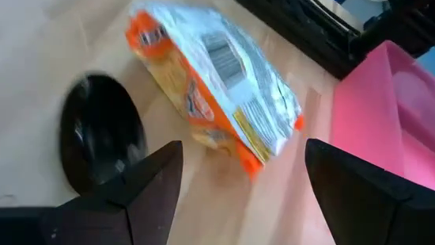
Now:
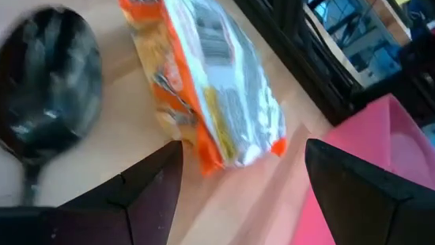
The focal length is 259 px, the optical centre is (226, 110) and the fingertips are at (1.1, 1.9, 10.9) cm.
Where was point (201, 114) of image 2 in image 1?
[236, 134]
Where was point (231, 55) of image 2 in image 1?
[242, 67]
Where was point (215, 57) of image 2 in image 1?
[231, 77]
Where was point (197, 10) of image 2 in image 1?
[204, 41]
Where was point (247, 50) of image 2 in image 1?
[252, 54]
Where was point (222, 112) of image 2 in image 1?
[251, 125]
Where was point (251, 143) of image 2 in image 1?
[278, 137]
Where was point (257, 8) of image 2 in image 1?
out of view
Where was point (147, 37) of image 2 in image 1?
[163, 68]
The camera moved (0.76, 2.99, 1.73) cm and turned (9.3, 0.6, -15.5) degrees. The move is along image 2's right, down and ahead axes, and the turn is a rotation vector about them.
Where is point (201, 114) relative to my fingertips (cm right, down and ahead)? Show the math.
In image 1: (236, 134)
Lens distortion: small
Without the rotation = (236, 134) rotated by (-9.3, -0.6, 15.5) degrees = (221, 178)
Shift in y = 178 − 114 = 64 px
Pixels from centre = 178 − 110 = 68 px
Depth = (focal length × move down − pixels from centre × move ahead) / shift = (259 × 2.99 − 68 × 1.73) / 64 = (774.41 − 117.64) / 64 = 656.77 / 64 = 10.3 cm
Right of the camera = (x − centre x) × depth / focal length = (201 − 226) × 10.3 / 259 = -1.0 cm
Down from the camera = (y − centre y) × depth / focal length = (114 − 110) × 10.3 / 259 = 0.2 cm
From the fingertips = (right, down, depth) − fingertips = (-1.0, 0.2, 10.3) − (1.1, 1.9, 10.9) = (-2.1, -1.7, -0.6) cm
If I closed now, would that point be between the fingertips? no
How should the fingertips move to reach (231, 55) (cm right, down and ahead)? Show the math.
In image 1: (242, 67)
Lens distortion: small
Without the rotation = (242, 67) rotated by (-9.3, -0.6, 15.5) degrees = (244, 114)
Shift in y = 114 − 55 = 59 px
Pixels from centre = 114 − 110 = 4 px
Depth = (focal length × move down − pixels from centre × move ahead) / shift = (259 × 2.99 − 4 × 1.73) / 59 = (774.41 − 6.92) / 59 = 767.49 / 59 = 13.0 cm
Right of the camera = (x − centre x) × depth / focal length = (231 − 226) × 13.0 / 259 = 0.3 cm
Down from the camera = (y − centre y) × depth / focal length = (55 − 110) × 13.0 / 259 = -2.8 cm
From the fingertips = (right, down, depth) − fingertips = (0.3, -2.8, 13.0) − (1.1, 1.9, 10.9) = (-0.8, -4.7, 2.1) cm
If I closed now, would that point be between the fingertips? no
